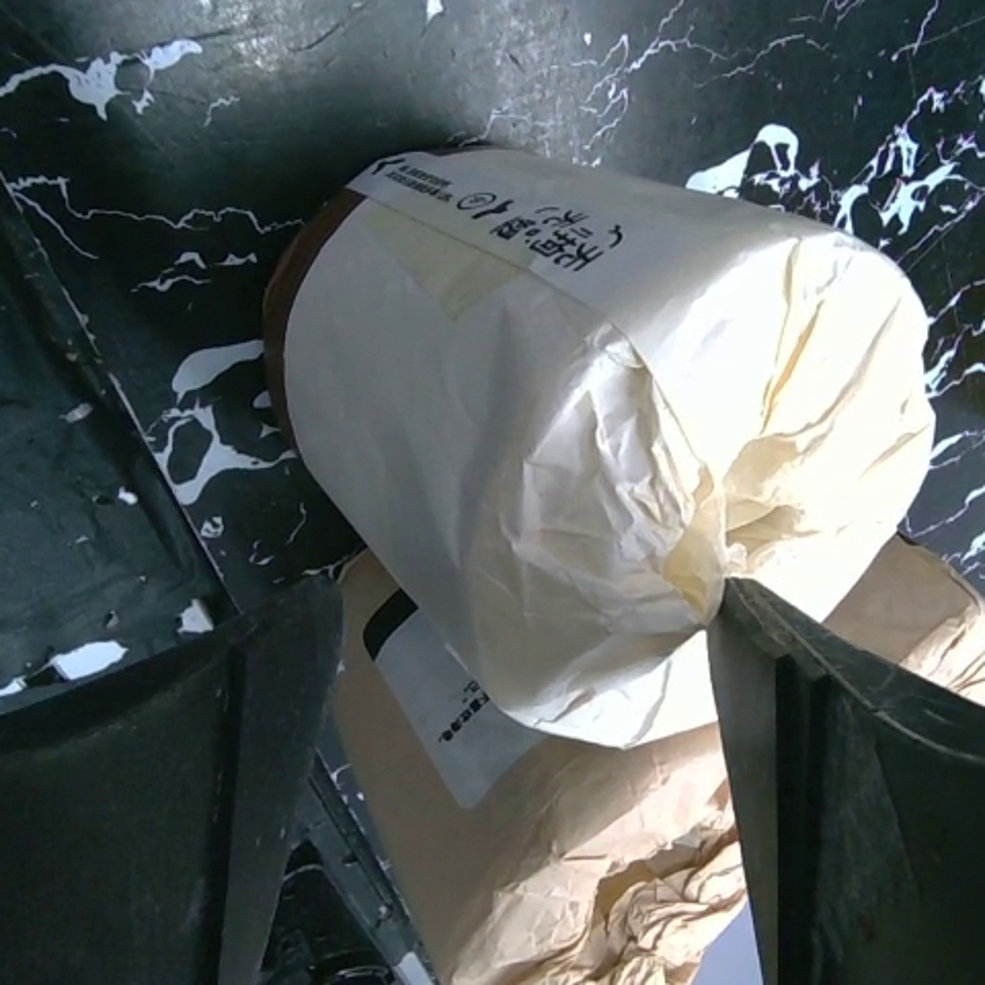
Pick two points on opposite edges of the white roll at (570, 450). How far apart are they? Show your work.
True span ≈ 14.0 cm
Endpoints: (288, 387), (894, 523)
Span in pixels = √((894 - 288)² + (523 - 387)²) = 621 px
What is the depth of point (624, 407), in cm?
11.5
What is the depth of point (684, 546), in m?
0.124
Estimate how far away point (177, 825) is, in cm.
8.3
